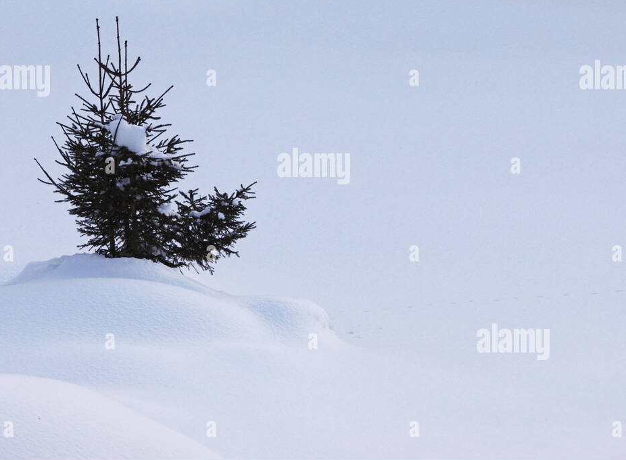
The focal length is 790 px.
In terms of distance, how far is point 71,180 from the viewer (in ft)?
49.0

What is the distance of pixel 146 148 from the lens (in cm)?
1464

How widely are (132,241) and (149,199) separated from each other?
0.86m

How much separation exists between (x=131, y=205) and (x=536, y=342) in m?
7.66

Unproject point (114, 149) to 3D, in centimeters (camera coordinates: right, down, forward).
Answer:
(-364, -147, 1448)

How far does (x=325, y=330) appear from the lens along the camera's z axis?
1375cm

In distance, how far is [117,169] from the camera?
1449cm

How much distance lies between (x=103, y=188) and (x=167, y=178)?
3.88 feet

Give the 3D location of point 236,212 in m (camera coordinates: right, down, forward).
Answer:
(-1.48, -0.34, 15.45)

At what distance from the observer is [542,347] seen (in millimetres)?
13464

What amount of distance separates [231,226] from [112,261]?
2469mm

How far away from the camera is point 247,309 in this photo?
13.5m

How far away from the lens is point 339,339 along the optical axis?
13.7 metres

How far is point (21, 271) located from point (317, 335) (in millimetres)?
6964

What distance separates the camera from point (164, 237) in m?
15.4

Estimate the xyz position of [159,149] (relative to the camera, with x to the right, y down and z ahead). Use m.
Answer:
(-2.91, -1.52, 14.93)

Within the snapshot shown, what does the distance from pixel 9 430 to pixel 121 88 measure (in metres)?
9.76

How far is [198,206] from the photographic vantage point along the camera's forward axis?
615 inches
